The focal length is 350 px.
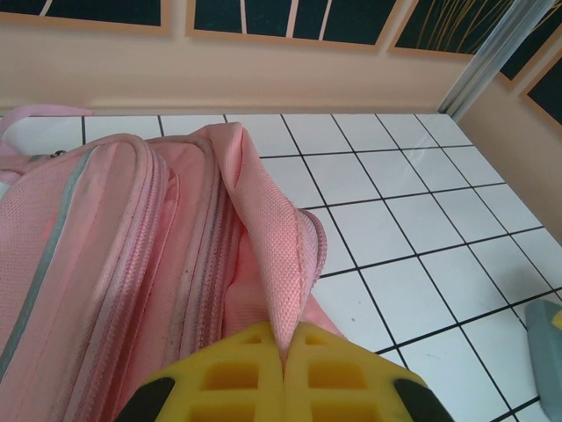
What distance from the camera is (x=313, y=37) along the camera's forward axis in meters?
0.54

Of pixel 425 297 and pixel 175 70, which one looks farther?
pixel 175 70

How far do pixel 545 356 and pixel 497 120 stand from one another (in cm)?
47.7

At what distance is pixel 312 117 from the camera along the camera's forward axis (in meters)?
0.61

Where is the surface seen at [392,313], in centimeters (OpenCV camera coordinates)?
(13.6, 12.0, 41.4)

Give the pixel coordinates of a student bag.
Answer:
(106,246)

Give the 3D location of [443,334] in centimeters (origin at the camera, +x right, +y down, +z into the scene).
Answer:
(19.6, 14.6, 41.4)

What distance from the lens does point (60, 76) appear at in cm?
46.2

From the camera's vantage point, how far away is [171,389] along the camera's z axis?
61mm

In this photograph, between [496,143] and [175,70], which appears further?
[496,143]

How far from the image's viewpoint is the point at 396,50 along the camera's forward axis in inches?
24.27

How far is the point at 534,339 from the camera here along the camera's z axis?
0.44 meters

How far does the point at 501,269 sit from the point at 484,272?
38mm

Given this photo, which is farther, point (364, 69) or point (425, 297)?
point (364, 69)

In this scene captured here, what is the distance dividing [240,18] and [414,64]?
0.36 metres

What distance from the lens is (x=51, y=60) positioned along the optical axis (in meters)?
0.44

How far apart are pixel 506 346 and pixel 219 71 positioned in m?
0.55

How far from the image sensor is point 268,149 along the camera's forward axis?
0.53 metres
